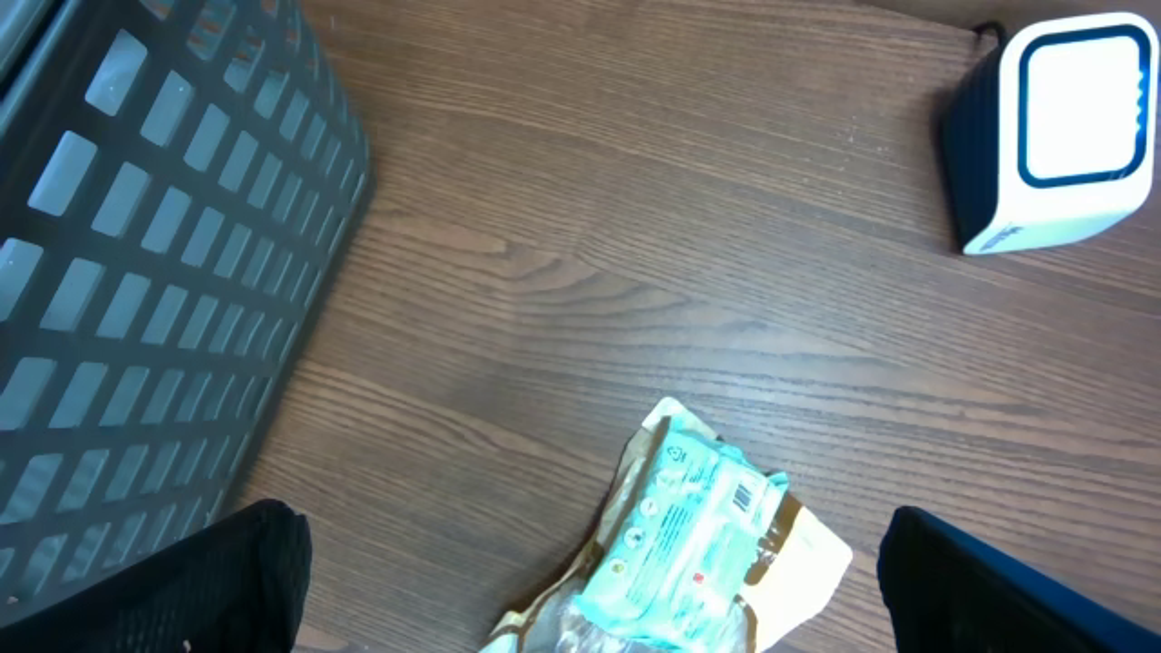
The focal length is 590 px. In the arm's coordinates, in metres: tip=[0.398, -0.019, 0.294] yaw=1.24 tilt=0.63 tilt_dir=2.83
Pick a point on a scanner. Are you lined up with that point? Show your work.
Scanner: pixel (1051, 126)
Where the gripper would land if lowered straight down: (588, 458)
Offset right in the image ~ 0.269 m
Offset up in the image ~ 0.196 m
Image right, in the arm's axes = (cos(yaw), sin(yaw)) = (cos(1.24), sin(1.24)) = (0.325, 0.946)
Image up, in the arm's axes = (-sin(yaw), cos(yaw)) = (-0.946, 0.325)
Move = offset right * image right + offset up * image up = 0.269 * (0.325, 0.946) + 0.196 * (-0.946, 0.325) = (-0.098, 0.318) m
New position = tip + move = (0.398, -0.019) + (-0.098, 0.318) = (0.300, 0.299) m
Length of the move = sqrt((-0.098)**2 + 0.318**2) = 0.333 m
Lined up (within 0.02 m)? 0.333 >= 0.02, so no
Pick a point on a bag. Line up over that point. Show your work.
Bag: pixel (699, 543)
Where the gripper would land if lowered straight down: (588, 458)
Offset right in the image ~ 0.064 m
Offset up in the image ~ -0.045 m
Image right, in the arm's axes = (cos(yaw), sin(yaw)) = (cos(1.24), sin(1.24)) = (0.325, 0.946)
Image up, in the arm's axes = (-sin(yaw), cos(yaw)) = (-0.946, 0.325)
Move = offset right * image right + offset up * image up = 0.064 * (0.325, 0.946) + (-0.045) * (-0.946, 0.325) = (0.063, 0.046) m
New position = tip + move = (0.398, -0.019) + (0.063, 0.046) = (0.461, 0.027) m
Length of the move = sqrt(0.063**2 + 0.046**2) = 0.078 m
Already lined up (within 0.02 m)? 0.078 >= 0.02, so no
